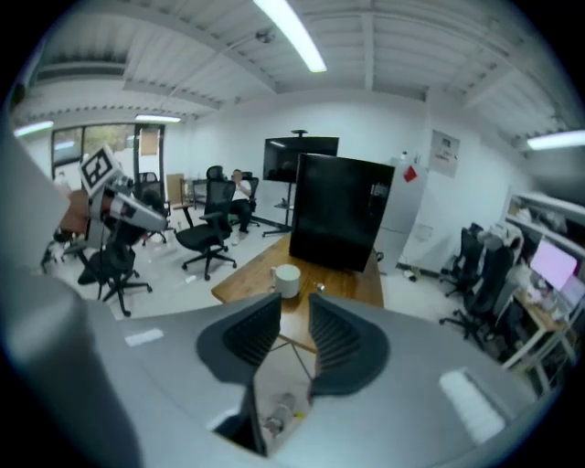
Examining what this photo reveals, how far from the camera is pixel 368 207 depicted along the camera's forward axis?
48.5 cm

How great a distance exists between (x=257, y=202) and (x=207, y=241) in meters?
1.715

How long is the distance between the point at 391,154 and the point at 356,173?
69.77 inches

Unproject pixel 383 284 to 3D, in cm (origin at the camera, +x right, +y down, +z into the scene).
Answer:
(115.5, 70.4, 153.4)

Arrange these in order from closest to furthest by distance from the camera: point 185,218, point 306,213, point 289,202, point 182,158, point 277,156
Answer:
point 306,213 → point 277,156 → point 289,202 → point 185,218 → point 182,158

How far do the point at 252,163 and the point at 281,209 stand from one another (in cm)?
115.4

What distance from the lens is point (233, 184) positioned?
1.363 m

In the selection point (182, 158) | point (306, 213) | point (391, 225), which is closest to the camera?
point (306, 213)

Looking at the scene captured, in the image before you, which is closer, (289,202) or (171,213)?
(289,202)

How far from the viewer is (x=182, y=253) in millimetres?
1639

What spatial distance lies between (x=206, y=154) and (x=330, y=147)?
11.381 feet

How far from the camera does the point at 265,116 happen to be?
2208 mm

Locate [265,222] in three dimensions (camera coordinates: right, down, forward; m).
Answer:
(-0.610, -0.168, 2.880)

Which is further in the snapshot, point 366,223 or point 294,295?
point 366,223

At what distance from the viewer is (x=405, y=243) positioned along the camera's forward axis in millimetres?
1467

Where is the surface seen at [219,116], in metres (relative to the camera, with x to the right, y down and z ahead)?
(-1.922, -2.947, 2.690)

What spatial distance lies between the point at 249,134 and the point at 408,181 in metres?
2.895

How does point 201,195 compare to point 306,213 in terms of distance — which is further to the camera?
point 201,195

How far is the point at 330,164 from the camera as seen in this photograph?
1.609 ft

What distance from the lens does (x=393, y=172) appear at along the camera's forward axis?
411mm

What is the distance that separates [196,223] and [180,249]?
3.511ft

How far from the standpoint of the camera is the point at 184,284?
118.3 cm

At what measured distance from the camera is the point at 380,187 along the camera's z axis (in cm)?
44.5
